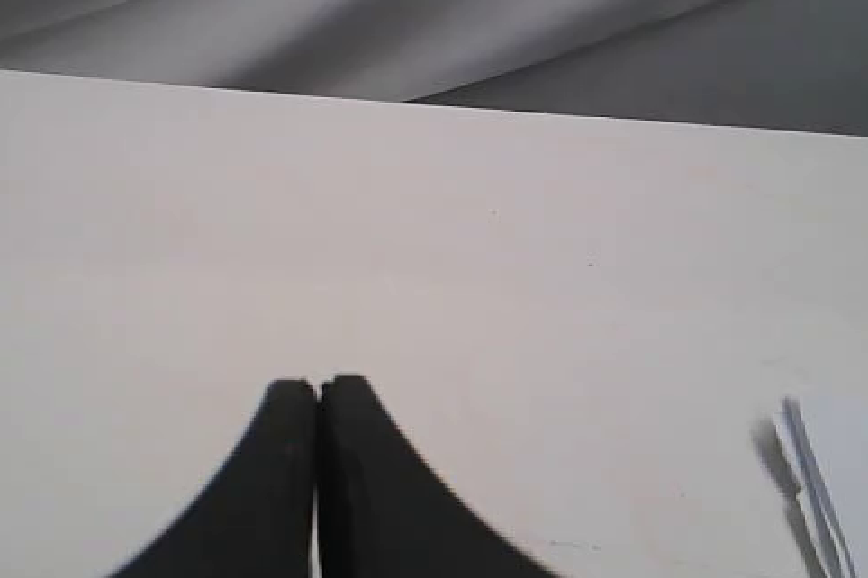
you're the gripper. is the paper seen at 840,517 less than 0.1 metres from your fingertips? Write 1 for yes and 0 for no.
0
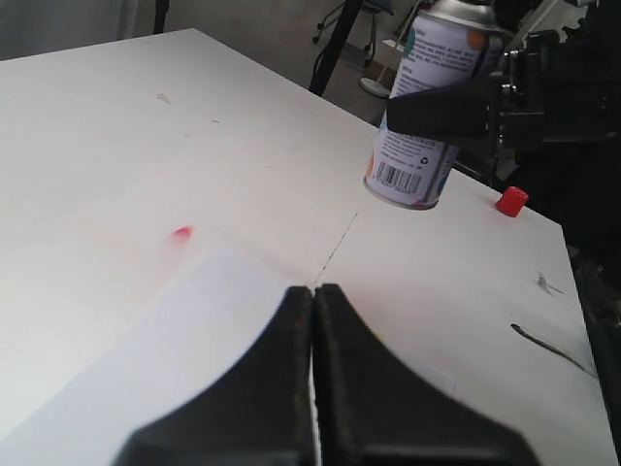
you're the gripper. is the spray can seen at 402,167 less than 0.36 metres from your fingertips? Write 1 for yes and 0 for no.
1
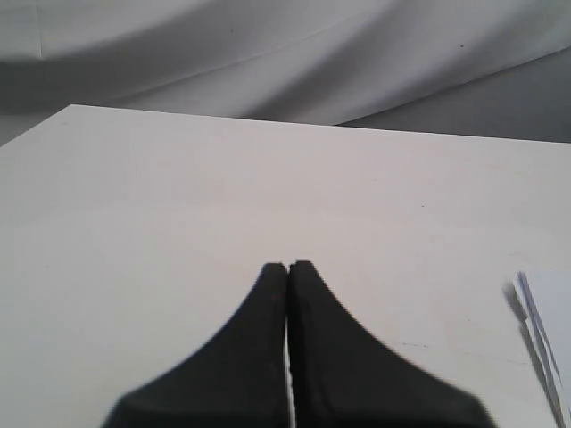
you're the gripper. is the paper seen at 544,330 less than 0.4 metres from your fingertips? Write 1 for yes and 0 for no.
1
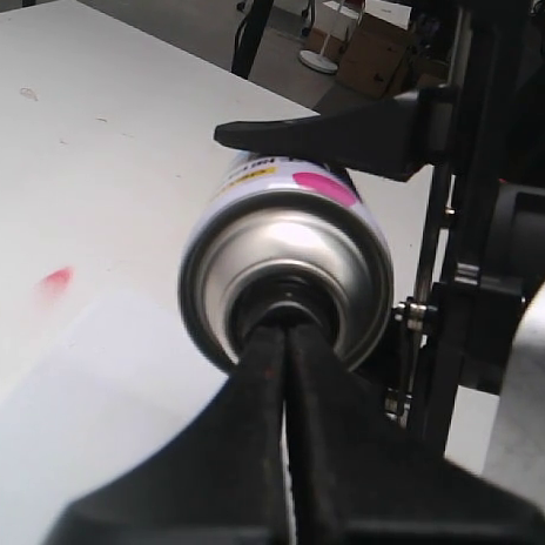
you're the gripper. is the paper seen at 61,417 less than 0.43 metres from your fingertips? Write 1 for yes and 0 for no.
1
